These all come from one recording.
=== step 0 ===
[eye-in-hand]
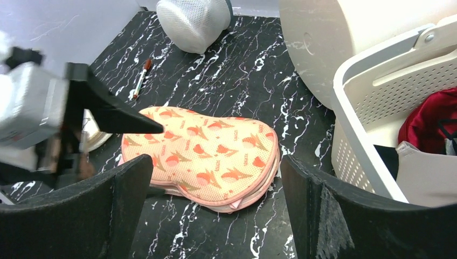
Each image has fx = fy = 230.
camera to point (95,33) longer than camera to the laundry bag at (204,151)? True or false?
True.
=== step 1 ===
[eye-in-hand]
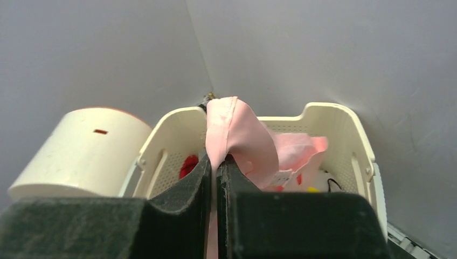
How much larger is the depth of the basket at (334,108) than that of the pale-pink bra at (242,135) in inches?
9.9
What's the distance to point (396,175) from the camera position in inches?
15.2
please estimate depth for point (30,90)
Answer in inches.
20.4
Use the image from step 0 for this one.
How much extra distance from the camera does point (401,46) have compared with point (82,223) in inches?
7.3
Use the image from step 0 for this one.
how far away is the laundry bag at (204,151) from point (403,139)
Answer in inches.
12.5
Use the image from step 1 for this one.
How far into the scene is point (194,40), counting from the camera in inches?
27.6
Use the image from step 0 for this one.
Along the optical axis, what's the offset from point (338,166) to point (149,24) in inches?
17.9
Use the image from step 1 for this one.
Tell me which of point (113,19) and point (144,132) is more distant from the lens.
point (113,19)
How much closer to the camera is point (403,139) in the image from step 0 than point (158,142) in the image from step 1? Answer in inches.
4.2
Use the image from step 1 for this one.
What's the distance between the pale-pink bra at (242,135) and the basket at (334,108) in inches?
12.1
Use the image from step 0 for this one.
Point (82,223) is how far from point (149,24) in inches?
33.7
